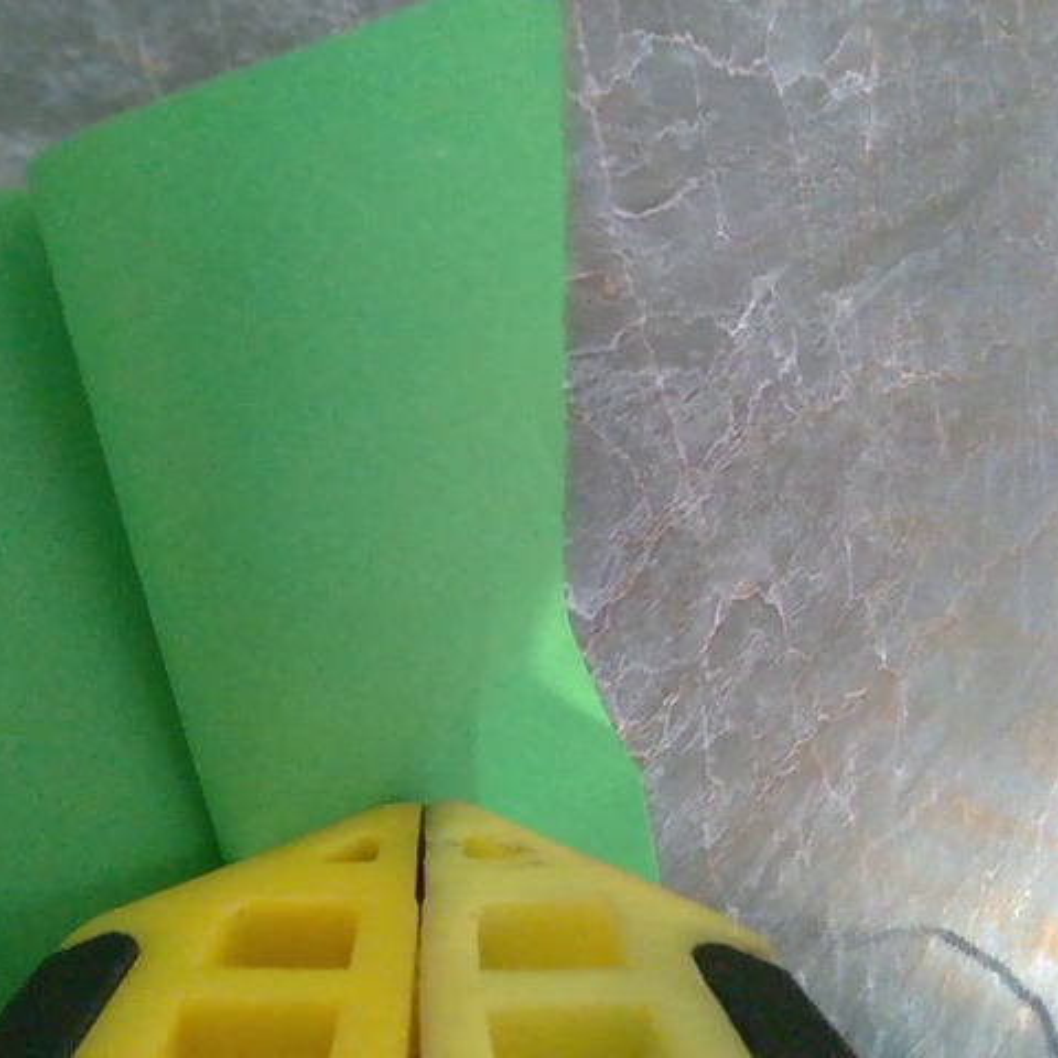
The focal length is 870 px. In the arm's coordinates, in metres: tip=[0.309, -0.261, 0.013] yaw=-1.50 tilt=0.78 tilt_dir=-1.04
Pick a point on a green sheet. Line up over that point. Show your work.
Green sheet: pixel (305, 254)
Spot straight below the gripper: (405, 846)
Gap right in the picture: about -0.014 m
Gap up in the picture: about 0.060 m
Picture right, in the arm's axes = (cos(yaw), sin(yaw)) = (cos(-1.50), sin(-1.50)) = (0.071, -0.997)
Picture up, in the arm's axes = (-sin(yaw), cos(yaw)) = (0.997, 0.071)
Move = gap right * picture right + gap up * picture up = -0.014 * (0.071, -0.997) + 0.060 * (0.997, 0.071) = (0.059, 0.018) m
Target = tip + move = (0.309, -0.261) + (0.059, 0.018) = (0.368, -0.243) m
Distance to move = sqrt(0.059^2 + 0.018^2) = 0.062 m
Lined up before the move (within 0.02 m)? 0.062 >= 0.02, so no
